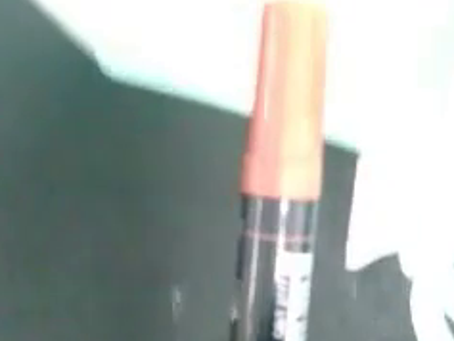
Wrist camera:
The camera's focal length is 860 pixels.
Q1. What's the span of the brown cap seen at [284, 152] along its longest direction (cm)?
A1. 3.2 centimetres end to end.

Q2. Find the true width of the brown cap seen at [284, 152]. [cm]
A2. I'd estimate 1.1 centimetres.

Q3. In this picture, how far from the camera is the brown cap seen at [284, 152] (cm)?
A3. 14.0 centimetres.

